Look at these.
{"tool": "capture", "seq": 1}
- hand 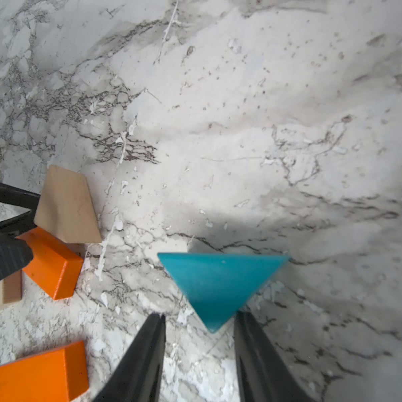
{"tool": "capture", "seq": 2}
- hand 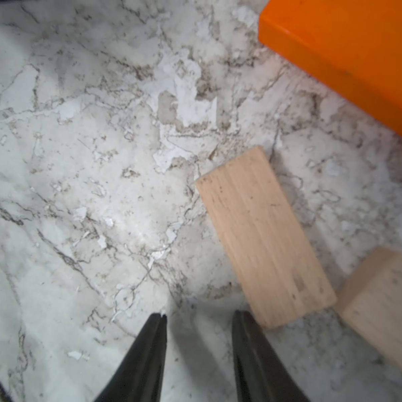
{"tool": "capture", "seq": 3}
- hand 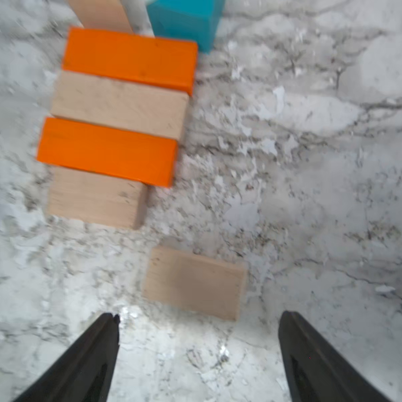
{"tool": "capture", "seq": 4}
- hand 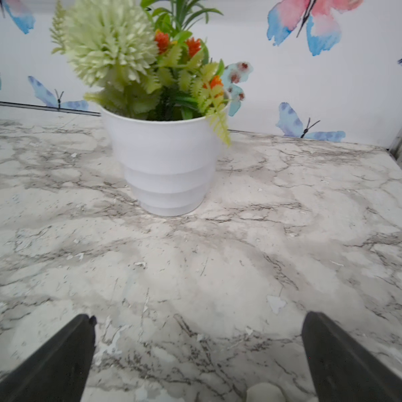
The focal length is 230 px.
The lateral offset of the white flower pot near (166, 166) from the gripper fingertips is 2.5 centimetres left.
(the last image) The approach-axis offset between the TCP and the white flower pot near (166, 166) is 13.0 centimetres.
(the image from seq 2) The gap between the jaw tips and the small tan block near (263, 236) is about 4.8 centimetres.
